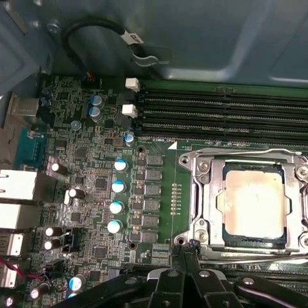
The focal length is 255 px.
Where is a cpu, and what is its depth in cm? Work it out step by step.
Location: (252, 202)
Edge pixels: (216, 201), (284, 206)
Apparent span = √((284 − 216)² + (206 − 201)²) = 68 px
Actual span ≈ 4.6 cm
Depth = focal length × actual span ÷ apparent span = 255 × 4.6 ÷ 68 = 17.2 cm
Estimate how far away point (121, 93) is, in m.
0.196
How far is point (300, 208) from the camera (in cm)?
17.1
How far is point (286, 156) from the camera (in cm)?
18.1
